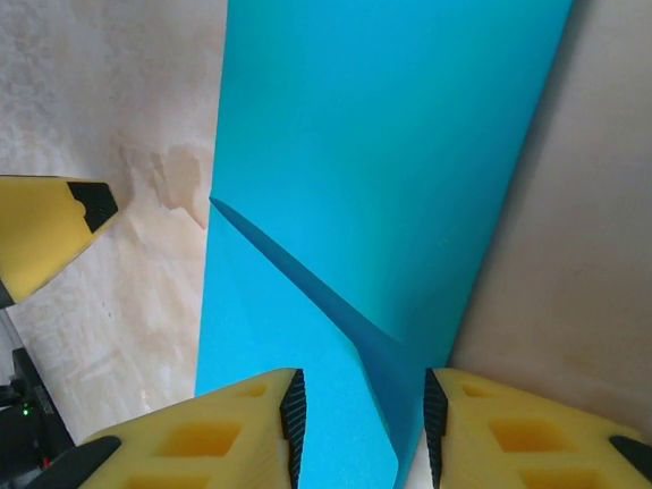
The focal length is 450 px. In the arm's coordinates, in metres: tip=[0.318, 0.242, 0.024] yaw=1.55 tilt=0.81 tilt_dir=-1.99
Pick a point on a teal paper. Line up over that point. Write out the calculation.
Teal paper: pixel (387, 66)
Where the gripper would land: (405, 368)
Gap right in the picture ≈ -0.004 m
Gap up in the picture ≈ 0.067 m
Picture right, in the arm's axes = (cos(yaw), sin(yaw)) = (cos(1.55), sin(1.55)) = (0.021, 1.000)
Picture up, in the arm's axes = (-sin(yaw), cos(yaw)) = (-1.000, 0.021)
Move = gap right × picture right + gap up × picture up = -0.004 × (0.021, 1.000) + 0.067 × (-1.000, 0.021) = (-0.067, -0.003) m
Goal = tip + move = (0.318, 0.242) + (-0.067, -0.003) = (0.251, 0.239) m
Length of the move = √((-0.067)² + (-0.003)²) = 0.067 m
Lined up before moving (within 0.02 m)? 0.067 ≥ 0.02, so no
